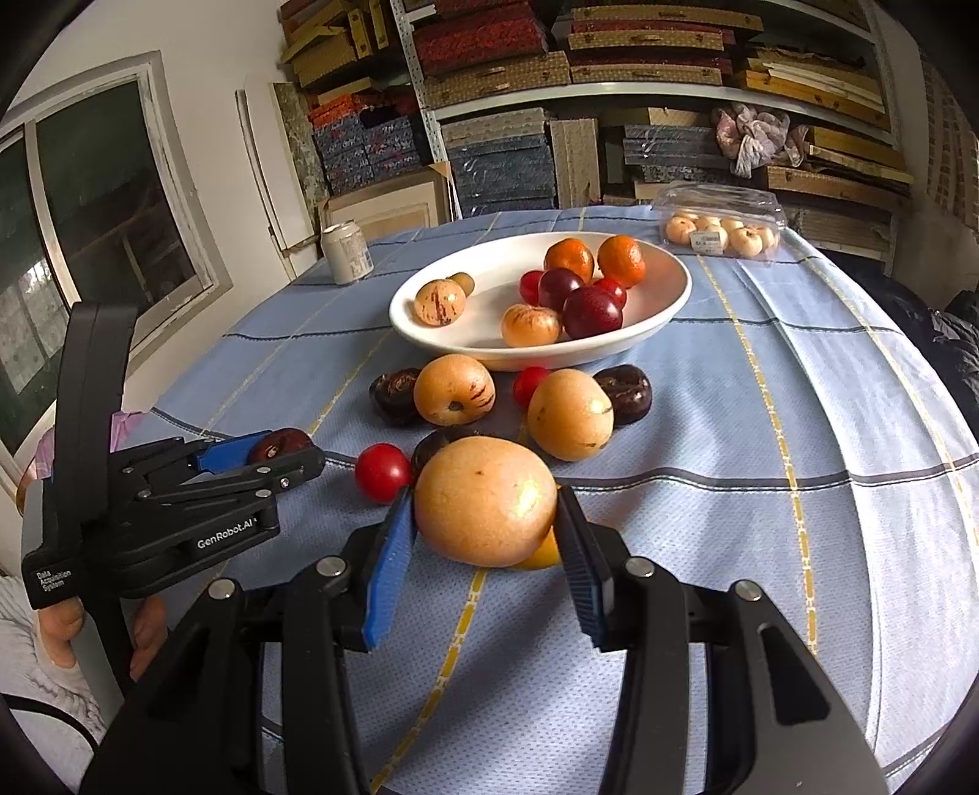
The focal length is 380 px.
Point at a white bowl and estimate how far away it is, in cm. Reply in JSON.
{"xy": [497, 263], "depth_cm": 39.5}
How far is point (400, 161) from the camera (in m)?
1.325
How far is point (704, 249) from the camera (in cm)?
36.9
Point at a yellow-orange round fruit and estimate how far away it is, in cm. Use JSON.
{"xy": [484, 492], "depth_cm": 10.7}
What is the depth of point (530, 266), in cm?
39.1
